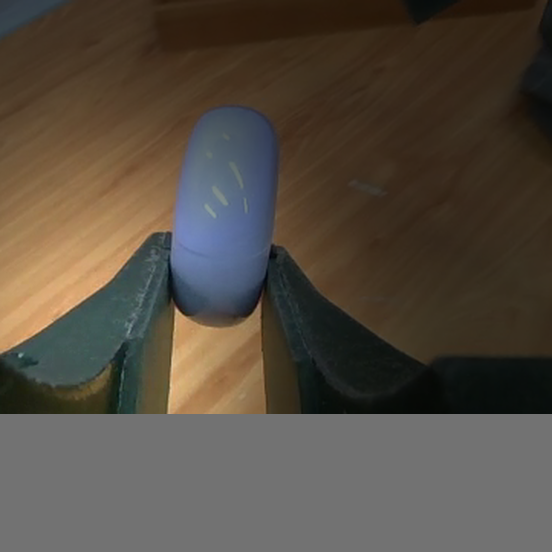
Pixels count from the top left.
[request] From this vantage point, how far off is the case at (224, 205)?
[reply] 11.3 cm
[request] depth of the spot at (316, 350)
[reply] 8.2 cm
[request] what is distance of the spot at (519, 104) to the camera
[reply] 47.8 cm
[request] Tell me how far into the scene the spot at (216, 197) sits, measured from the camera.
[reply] 11.3 cm
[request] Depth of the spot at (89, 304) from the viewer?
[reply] 9.8 cm
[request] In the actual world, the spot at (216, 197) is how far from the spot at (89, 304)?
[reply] 3.1 cm
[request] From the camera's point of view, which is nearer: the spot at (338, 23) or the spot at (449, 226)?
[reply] the spot at (449, 226)
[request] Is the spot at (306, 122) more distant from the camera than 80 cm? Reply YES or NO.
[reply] NO
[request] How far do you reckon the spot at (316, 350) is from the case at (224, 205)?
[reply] 4.0 cm
